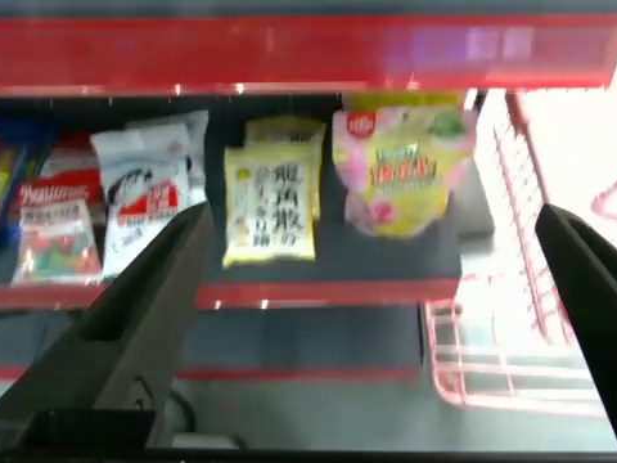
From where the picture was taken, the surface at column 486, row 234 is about 113.6 cm away.
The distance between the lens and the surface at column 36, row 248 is 62.6 cm.
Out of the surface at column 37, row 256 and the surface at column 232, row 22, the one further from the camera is the surface at column 37, row 256.
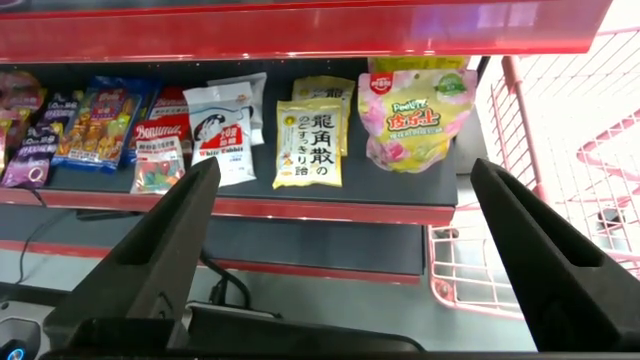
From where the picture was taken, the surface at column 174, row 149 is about 65.2 cm away.
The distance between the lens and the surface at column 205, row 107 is 66.9 cm.
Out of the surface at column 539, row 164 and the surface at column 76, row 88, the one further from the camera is the surface at column 76, row 88.
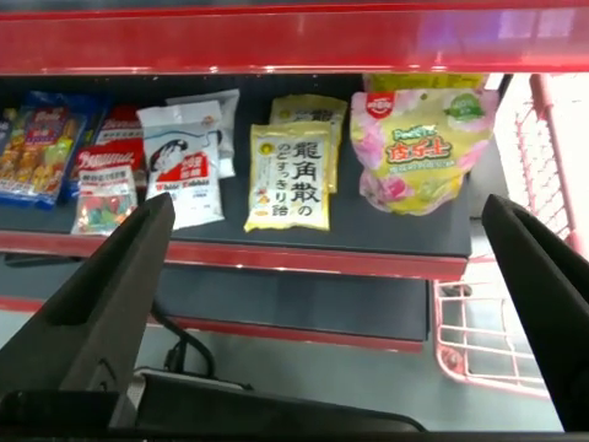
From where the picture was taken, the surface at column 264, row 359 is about 101.1 cm away.
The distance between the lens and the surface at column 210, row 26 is 23.2 cm.
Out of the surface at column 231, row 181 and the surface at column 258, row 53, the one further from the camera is the surface at column 231, row 181.
